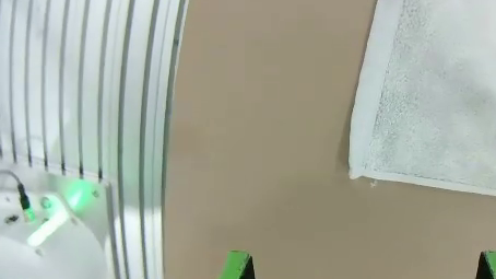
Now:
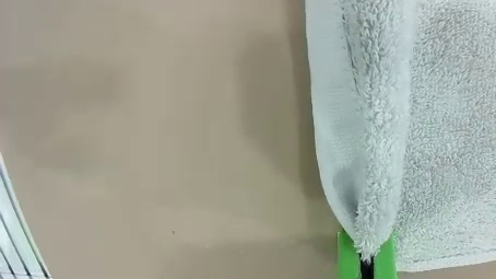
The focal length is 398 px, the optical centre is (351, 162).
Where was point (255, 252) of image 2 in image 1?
[320, 151]
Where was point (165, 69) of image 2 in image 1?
[314, 43]
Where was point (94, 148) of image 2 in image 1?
[254, 69]
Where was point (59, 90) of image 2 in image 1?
[246, 32]
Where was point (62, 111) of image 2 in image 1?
[242, 43]
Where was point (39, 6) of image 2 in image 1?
out of view
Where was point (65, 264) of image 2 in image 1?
[187, 136]
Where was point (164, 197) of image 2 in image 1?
[283, 107]
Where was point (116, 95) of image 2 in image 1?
[281, 47]
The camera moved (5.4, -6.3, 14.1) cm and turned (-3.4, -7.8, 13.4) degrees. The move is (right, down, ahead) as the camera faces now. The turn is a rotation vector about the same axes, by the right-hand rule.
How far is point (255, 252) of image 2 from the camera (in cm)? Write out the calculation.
Match in image 1: (320, 151)
Lens distortion: small
With the camera's turn undone = (320, 151) rotated by (3.4, 7.8, -13.4) degrees = (369, 129)
Disparity in y = 129 - 252 = -123 px
Pixels from centre = 129 - 162 = -33 px
Depth = (focal length * move down - pixels from centre * move ahead) / disparity = (398 * (-6.3) - (-33) * 14.1) / (-123) = (-2507.4 - (-465.3)) / (-123) = -2042.1 / (-123) = 16.6 cm
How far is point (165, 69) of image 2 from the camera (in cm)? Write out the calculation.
Match in image 1: (314, 43)
Lens distortion: too large to triangulate
Depth ≈ 12.5 cm
